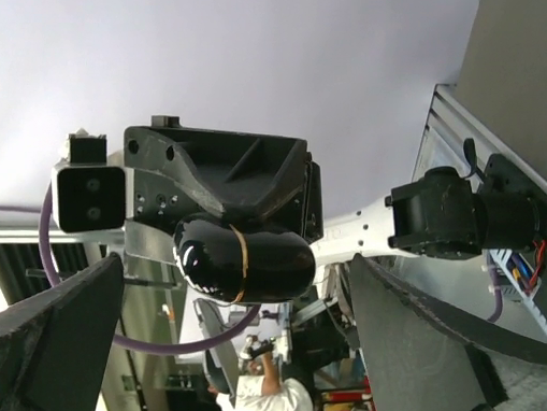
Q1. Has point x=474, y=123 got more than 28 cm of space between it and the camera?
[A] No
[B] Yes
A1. [B] Yes

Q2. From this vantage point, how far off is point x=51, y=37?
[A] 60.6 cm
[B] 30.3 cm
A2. [A] 60.6 cm

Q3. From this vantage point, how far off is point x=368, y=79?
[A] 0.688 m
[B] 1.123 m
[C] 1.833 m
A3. [A] 0.688 m

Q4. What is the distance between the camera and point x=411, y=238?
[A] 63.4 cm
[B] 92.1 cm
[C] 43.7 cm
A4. [C] 43.7 cm

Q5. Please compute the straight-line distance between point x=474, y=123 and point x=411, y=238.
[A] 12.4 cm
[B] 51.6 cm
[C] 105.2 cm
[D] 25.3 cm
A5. [D] 25.3 cm

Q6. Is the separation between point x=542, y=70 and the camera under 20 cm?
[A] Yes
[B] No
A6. [B] No

